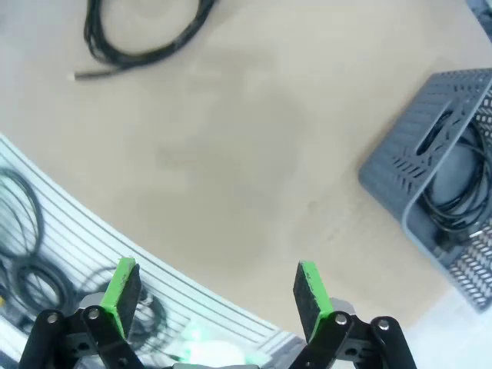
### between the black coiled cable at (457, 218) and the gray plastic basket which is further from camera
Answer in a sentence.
The black coiled cable is further.

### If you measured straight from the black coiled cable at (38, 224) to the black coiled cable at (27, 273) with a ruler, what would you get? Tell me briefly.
7.0 inches or so.

